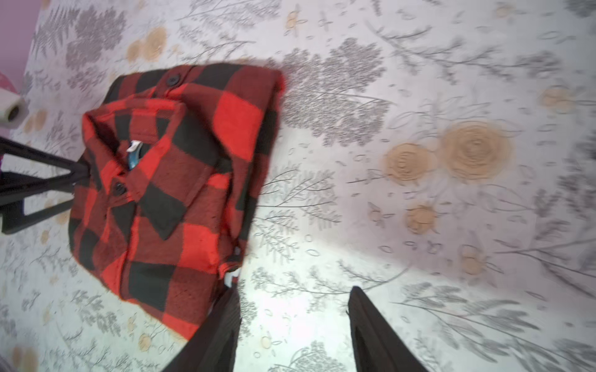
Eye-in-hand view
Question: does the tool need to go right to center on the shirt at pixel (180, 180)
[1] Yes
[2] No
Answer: [2]

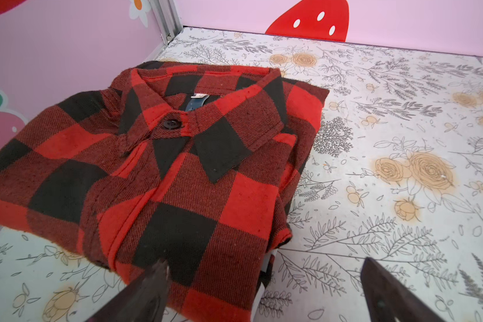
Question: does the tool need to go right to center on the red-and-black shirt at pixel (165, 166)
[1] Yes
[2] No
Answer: [2]

